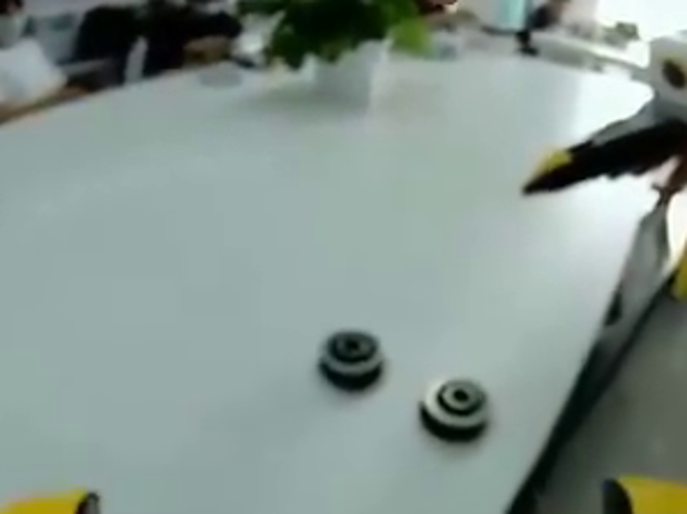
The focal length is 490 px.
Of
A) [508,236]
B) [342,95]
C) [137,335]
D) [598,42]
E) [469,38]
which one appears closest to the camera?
[137,335]

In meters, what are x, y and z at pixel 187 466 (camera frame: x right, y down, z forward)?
(-0.090, 0.121, 0.255)

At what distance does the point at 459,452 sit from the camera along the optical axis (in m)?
0.269

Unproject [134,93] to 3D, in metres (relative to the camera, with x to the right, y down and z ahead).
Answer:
(-0.511, -0.404, 1.078)

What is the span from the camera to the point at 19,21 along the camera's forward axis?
4.647ft

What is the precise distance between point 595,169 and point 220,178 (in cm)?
44.6

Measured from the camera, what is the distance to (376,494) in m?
0.245

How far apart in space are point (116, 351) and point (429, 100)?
0.856 m

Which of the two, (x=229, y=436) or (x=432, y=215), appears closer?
(x=229, y=436)

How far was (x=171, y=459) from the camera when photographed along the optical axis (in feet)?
0.845

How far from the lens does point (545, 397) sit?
0.305 m

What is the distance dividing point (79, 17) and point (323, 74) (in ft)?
5.657

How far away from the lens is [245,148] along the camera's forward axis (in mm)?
703

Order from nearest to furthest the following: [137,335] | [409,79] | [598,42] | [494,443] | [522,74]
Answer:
[494,443]
[137,335]
[409,79]
[522,74]
[598,42]

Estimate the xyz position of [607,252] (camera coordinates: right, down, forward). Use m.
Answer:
(0.284, -0.006, 0.473)

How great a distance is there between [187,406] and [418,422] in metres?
0.147

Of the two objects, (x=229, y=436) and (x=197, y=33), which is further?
(x=197, y=33)

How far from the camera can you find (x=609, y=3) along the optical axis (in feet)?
12.278

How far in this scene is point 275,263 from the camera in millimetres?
440

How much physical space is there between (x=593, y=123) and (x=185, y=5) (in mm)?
1948

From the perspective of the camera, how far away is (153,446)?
26.5cm

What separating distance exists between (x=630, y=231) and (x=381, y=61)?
1.995 ft

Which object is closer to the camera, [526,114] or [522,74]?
[526,114]
